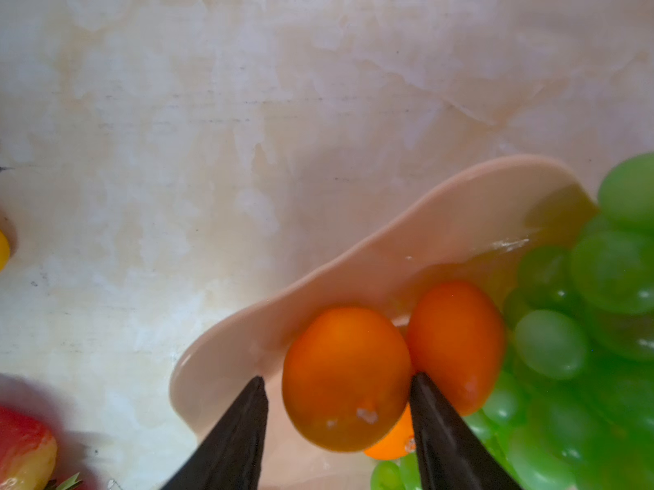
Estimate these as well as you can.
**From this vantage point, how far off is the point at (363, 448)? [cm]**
Approx. 8.7cm.

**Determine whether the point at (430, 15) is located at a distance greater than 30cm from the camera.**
No.

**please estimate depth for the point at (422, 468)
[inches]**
Approx. 3.3in.

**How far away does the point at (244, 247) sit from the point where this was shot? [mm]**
Approx. 146mm.

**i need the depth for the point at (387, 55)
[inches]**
Approx. 5.0in.

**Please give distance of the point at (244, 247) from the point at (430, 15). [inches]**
Approx. 5.4in.

